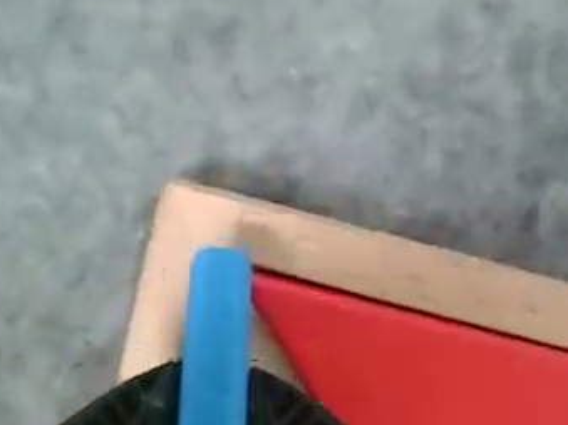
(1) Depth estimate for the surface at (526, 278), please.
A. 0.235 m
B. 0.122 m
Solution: B
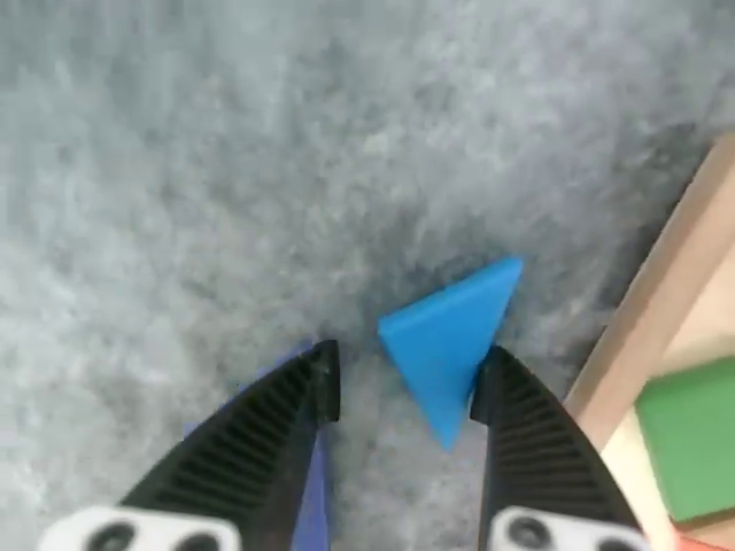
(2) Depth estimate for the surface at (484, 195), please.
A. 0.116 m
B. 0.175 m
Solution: A
